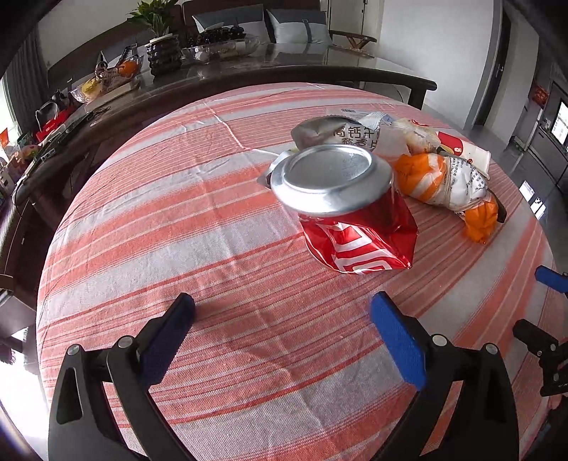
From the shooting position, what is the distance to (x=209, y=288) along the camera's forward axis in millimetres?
117

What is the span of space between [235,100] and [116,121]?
0.226 m

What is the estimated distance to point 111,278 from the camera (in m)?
0.117

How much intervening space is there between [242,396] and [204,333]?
0.127 ft

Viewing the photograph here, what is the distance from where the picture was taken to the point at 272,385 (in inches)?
3.46

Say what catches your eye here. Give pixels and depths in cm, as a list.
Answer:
- crushed red can (340, 205): 9.0 cm
- silver snack bag (340, 133): 13.6 cm

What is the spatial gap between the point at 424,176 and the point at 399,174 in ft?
0.075

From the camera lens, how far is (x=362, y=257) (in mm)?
103

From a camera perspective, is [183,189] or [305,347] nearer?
[305,347]

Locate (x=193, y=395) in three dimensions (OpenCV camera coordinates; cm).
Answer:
(-4.5, 8.0, 8.2)

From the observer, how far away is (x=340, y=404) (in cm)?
8.1

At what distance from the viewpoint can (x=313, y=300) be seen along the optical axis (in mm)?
114

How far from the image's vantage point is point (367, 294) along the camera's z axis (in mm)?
116

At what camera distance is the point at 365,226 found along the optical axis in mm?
93

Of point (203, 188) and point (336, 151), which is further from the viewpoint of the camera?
point (203, 188)

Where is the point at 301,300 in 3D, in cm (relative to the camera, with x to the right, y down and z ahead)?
(1.0, 3.4, 11.4)

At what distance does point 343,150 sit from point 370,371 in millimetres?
119
